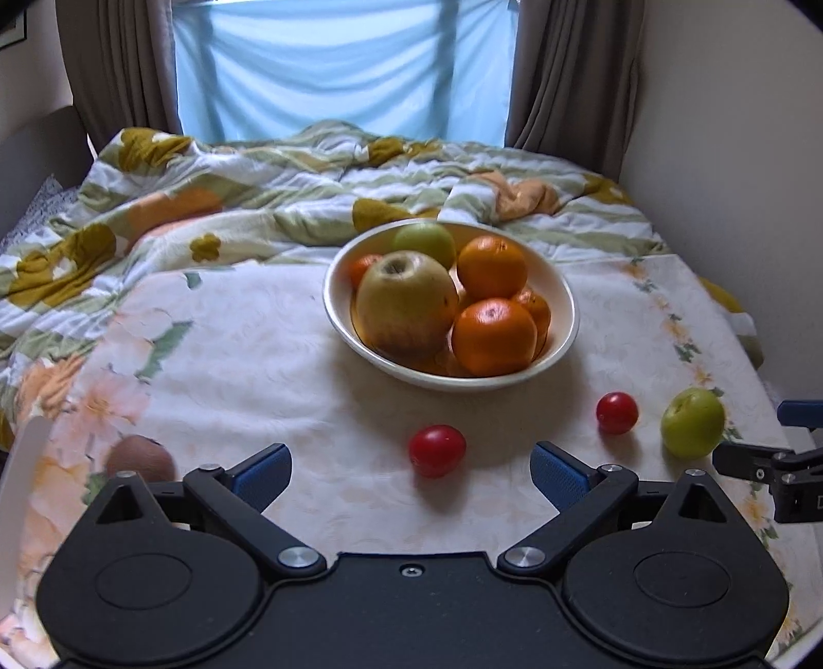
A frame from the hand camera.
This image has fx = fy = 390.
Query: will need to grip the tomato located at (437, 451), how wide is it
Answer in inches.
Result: 1.3
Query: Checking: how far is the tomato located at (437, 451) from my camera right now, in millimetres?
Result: 207
